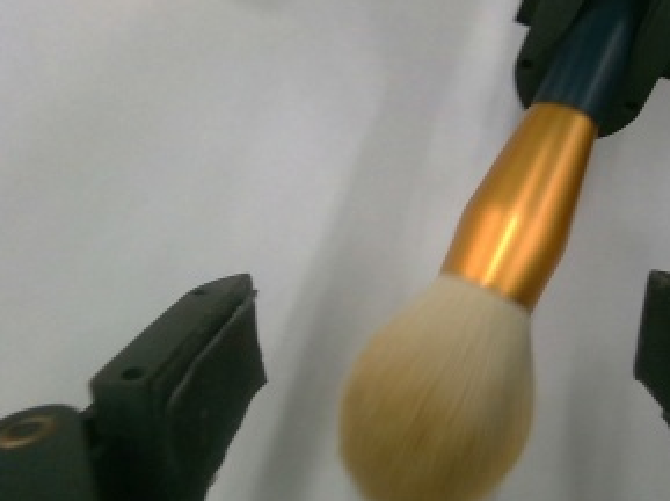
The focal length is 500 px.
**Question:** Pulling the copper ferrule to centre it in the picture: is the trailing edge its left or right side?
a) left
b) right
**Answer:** b

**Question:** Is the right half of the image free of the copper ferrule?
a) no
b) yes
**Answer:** a

